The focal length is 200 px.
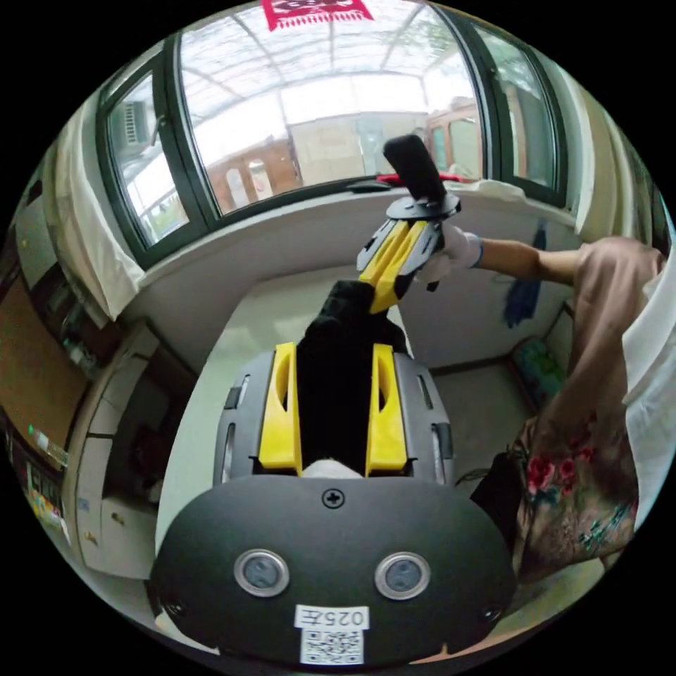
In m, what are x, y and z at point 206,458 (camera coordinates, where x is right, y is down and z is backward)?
(-0.234, 0.198, -0.261)

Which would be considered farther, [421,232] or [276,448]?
[421,232]

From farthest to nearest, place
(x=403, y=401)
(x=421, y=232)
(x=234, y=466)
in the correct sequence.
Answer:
(x=421, y=232) → (x=403, y=401) → (x=234, y=466)

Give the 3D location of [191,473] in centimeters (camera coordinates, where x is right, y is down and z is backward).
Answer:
(-26.5, 22.8, -24.1)

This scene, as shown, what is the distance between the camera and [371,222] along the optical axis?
1.761 ft

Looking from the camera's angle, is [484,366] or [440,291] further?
[484,366]

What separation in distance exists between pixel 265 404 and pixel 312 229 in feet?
2.03

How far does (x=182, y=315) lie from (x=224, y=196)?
25.96 inches

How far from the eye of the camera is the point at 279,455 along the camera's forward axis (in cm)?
6.1

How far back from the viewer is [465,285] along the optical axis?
0.74 m

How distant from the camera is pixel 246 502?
41mm

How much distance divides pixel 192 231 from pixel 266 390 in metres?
1.23

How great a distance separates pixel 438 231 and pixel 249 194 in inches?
41.27

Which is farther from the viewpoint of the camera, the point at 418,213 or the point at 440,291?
the point at 440,291

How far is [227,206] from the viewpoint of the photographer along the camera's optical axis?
0.78 m

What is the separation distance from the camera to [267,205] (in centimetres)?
73.6

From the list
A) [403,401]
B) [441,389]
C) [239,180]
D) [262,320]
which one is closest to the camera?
[403,401]

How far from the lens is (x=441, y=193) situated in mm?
166

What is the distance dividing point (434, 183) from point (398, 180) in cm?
61.3

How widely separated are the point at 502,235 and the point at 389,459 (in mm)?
846

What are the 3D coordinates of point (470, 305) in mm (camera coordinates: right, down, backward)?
(631, -186, -829)

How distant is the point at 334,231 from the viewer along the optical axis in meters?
0.56

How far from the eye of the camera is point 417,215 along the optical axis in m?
0.17
